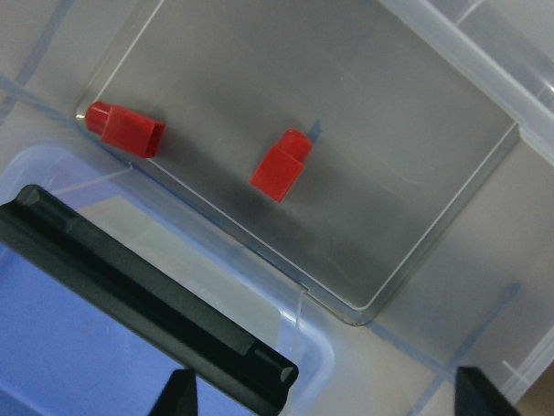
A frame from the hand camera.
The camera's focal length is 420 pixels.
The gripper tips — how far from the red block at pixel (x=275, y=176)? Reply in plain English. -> The fingertips are 20.8 centimetres from the red block at pixel (x=275, y=176).
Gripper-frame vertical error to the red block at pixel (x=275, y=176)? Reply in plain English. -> The TCP, moving up or down in the tool frame to center on the red block at pixel (x=275, y=176), needs to go 7.5 centimetres up.
